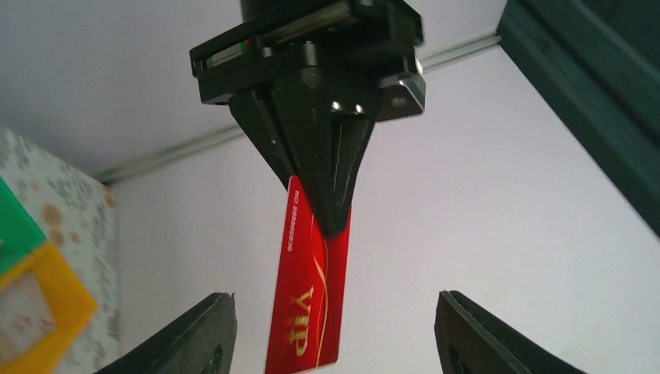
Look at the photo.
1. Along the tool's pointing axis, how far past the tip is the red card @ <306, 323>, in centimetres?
3.0 centimetres
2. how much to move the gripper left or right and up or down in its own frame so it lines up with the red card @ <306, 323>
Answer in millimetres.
13 millimetres to the left, then 38 millimetres down
